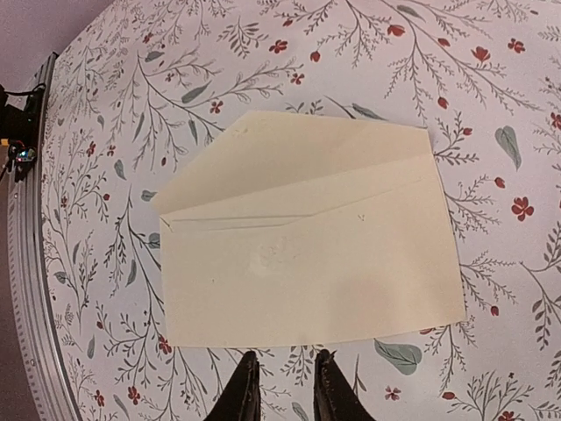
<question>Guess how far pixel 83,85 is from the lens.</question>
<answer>approximately 360 millimetres</answer>
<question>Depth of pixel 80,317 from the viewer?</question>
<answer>approximately 260 millimetres</answer>
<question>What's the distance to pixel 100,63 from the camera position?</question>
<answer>approximately 357 millimetres</answer>
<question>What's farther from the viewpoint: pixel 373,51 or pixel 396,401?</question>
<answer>pixel 373,51</answer>
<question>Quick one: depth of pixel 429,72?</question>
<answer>approximately 193 millimetres</answer>
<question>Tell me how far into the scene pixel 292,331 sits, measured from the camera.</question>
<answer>approximately 188 millimetres</answer>
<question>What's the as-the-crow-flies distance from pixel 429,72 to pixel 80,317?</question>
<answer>approximately 406 millimetres</answer>
